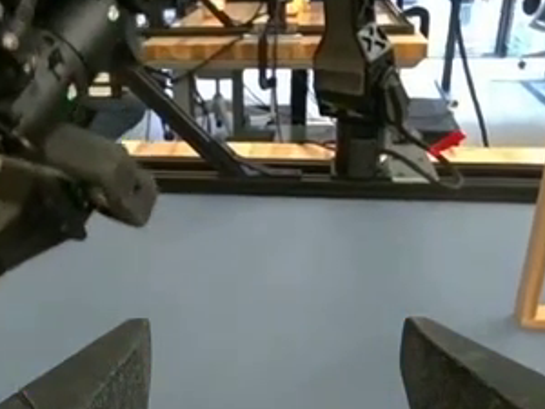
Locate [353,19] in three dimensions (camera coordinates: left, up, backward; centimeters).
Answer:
(-7.5, 17.4, -57.7)

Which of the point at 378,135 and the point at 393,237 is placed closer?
the point at 393,237

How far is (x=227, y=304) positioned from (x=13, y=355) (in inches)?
6.68

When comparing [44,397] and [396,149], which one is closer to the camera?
[44,397]

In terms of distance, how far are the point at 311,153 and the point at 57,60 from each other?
0.476 m

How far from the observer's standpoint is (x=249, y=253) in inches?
22.02

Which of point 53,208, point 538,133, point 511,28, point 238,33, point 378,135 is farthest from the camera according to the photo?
point 511,28

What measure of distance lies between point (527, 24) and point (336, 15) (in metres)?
4.268

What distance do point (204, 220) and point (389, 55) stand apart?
0.255 meters

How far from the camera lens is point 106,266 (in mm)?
540

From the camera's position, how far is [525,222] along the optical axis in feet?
2.013

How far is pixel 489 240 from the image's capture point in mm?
578

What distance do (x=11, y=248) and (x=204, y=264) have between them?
0.269m

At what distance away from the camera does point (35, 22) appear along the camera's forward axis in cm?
32.4

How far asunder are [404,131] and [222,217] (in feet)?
0.711

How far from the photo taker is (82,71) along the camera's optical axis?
13.40 inches

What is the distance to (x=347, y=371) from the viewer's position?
1.325 ft

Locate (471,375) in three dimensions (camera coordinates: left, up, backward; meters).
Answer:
(-0.027, -0.023, -0.081)

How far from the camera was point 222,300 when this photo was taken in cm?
48.6

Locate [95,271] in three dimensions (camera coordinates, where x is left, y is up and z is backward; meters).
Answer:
(0.164, -0.062, -0.533)

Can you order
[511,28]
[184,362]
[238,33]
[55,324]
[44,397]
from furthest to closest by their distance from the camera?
[511,28], [238,33], [55,324], [184,362], [44,397]

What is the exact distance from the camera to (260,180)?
68.7 centimetres

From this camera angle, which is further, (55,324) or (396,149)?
(396,149)
